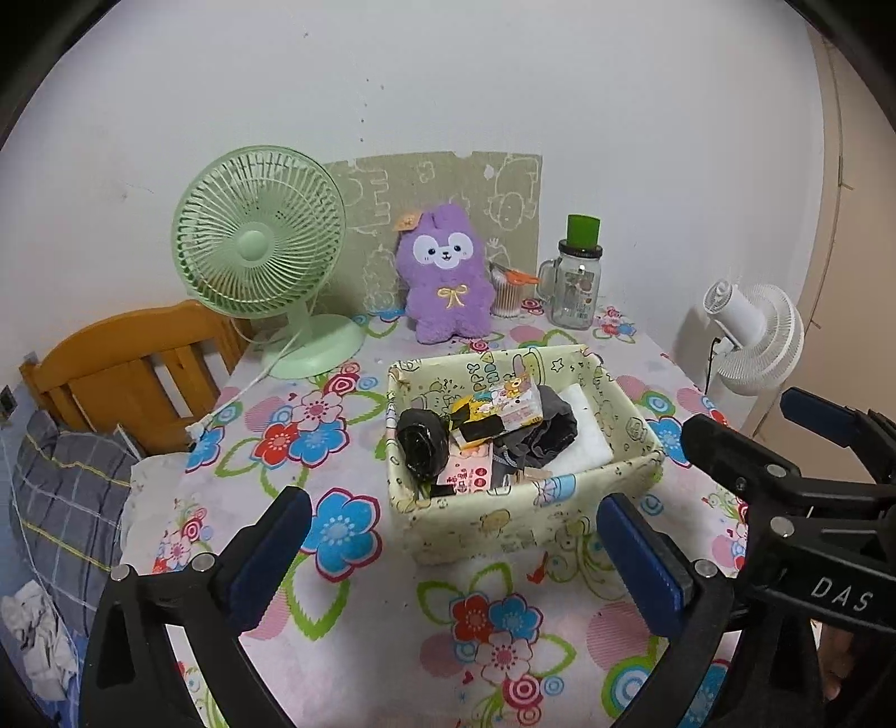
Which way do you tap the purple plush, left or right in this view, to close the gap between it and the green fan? Left.
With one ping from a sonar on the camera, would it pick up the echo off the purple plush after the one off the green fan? Yes.
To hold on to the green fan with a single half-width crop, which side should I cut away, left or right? Right.
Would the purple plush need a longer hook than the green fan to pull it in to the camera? Yes.
